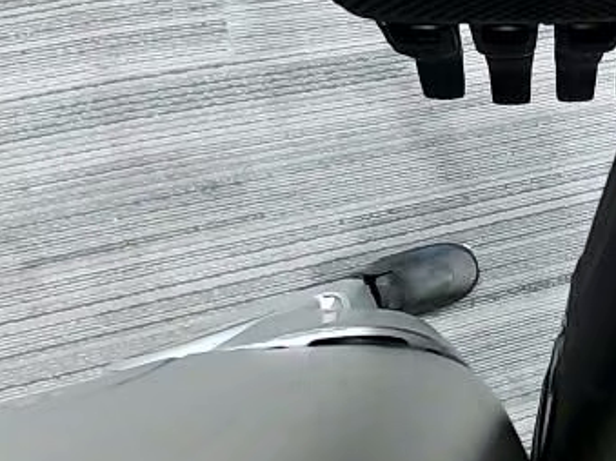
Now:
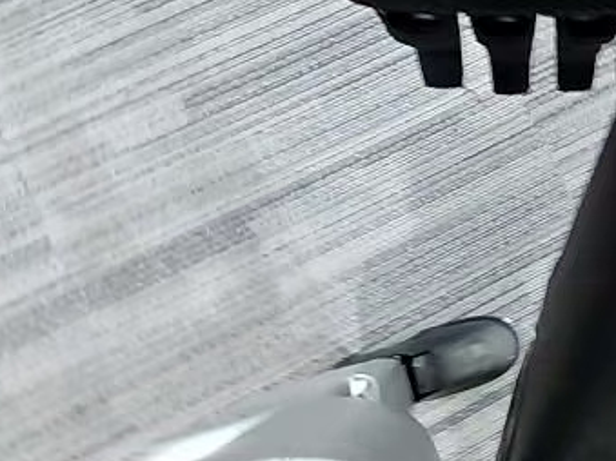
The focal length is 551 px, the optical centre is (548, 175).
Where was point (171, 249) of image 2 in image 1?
[343, 71]
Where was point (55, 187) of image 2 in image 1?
out of view
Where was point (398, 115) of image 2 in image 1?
hidden
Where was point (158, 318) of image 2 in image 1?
[317, 127]
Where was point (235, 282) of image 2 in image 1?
[392, 114]
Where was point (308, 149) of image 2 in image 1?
hidden
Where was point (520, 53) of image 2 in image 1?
on the gripper
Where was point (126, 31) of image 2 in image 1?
out of view
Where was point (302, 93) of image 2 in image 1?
out of view
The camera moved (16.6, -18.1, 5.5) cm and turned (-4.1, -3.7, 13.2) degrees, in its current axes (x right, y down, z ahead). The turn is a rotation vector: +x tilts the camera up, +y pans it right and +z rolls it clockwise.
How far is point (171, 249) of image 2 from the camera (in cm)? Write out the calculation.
Same point in image 1: (343, 71)
Lens distortion: small
Corrected for the turn = (343, 71) rotated by (4.1, 3.7, -13.2) degrees = (358, 78)
Parallax in x = 358 − 171 = 187 px
Pixels from centre = 358 − 548 = -190 px
Depth = (focal length × move right − pixels from centre × move ahead) / parallax = (551 × 16.6 − (-190) × 5.5) / 187 = (9146.6 − (-1045)) / 187 = 10191.6 / 187 = 54.5 cm
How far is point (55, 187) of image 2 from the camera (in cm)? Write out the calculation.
Same point in image 1: out of view, so can't triangulate
Depth ≈ 55.0 cm
